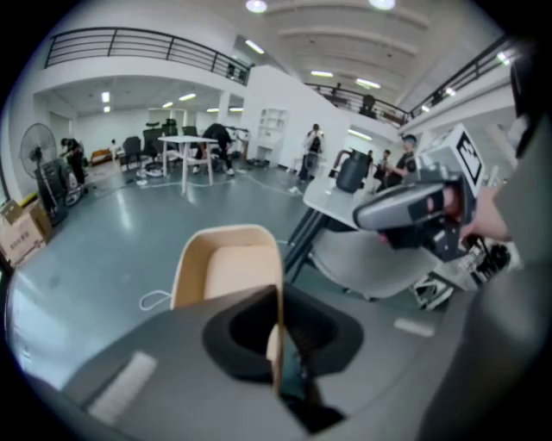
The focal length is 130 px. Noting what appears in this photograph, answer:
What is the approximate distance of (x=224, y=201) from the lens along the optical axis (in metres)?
1.64

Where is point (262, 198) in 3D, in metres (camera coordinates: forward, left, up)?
(1.944, 0.212, 0.351)

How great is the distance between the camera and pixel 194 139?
1502 millimetres

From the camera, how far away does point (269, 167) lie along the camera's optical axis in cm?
384.9

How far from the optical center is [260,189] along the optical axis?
7.252ft

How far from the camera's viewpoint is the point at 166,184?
172.3 centimetres

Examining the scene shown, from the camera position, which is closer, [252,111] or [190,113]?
[252,111]

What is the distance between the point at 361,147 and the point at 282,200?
514.7 centimetres

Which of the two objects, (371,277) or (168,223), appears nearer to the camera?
(371,277)

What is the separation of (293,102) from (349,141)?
302.8cm

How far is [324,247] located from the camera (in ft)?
1.43

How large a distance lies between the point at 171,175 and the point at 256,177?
5.803 feet

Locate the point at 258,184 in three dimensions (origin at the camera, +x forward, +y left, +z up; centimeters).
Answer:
(239.7, 34.6, 70.2)

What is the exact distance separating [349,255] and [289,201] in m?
1.76

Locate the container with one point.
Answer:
(229, 267)

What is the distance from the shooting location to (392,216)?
137 millimetres

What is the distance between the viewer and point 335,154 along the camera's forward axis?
11.238ft

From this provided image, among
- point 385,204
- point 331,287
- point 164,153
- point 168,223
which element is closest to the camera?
point 385,204
